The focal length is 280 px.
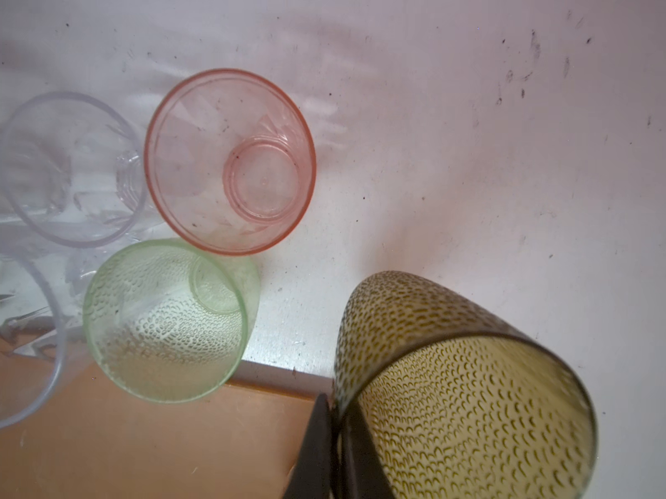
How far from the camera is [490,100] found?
7.67 inches

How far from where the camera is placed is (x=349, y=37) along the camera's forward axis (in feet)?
0.610

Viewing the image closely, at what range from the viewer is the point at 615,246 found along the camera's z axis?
212 mm

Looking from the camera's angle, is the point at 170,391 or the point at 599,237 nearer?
the point at 170,391

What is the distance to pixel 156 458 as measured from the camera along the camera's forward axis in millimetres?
218

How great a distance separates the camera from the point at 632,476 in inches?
9.44

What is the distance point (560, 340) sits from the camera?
22.1cm

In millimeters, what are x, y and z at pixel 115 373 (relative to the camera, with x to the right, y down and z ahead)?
(-101, 54, 130)

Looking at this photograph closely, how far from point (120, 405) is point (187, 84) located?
223 mm

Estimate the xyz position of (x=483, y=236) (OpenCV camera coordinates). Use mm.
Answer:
(112, -9, 207)

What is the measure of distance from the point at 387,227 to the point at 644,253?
0.200 metres

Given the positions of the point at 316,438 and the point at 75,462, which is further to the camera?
the point at 75,462

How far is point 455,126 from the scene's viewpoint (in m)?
0.196

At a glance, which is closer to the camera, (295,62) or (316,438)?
(316,438)

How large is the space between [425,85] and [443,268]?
12.2 cm

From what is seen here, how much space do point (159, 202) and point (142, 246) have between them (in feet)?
0.065

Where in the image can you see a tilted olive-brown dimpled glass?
[467, 389]

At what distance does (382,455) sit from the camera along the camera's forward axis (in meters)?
0.118
